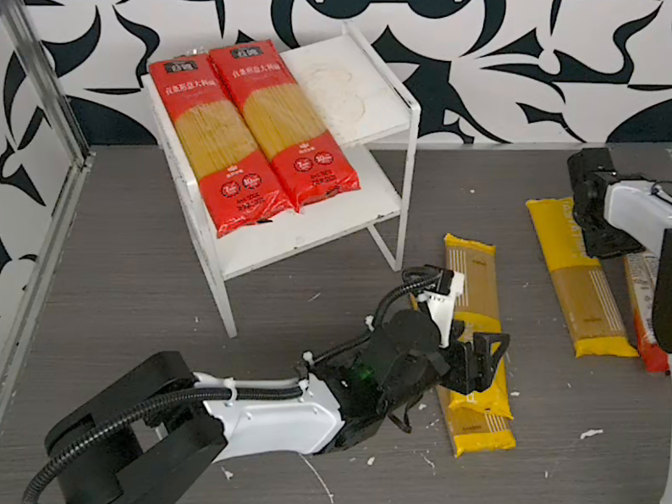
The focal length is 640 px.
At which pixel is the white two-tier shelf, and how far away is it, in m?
(371, 111), 0.816 m
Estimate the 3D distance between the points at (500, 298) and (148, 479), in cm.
67.9
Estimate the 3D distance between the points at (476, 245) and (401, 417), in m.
0.405
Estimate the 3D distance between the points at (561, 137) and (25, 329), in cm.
103.5
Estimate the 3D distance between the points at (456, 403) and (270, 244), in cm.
33.4
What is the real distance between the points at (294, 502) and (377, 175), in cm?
47.1
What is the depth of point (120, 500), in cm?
44.8
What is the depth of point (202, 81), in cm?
81.0
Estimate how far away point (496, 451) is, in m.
0.866
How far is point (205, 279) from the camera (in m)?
0.914
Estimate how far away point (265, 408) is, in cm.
54.6
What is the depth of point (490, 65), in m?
1.156
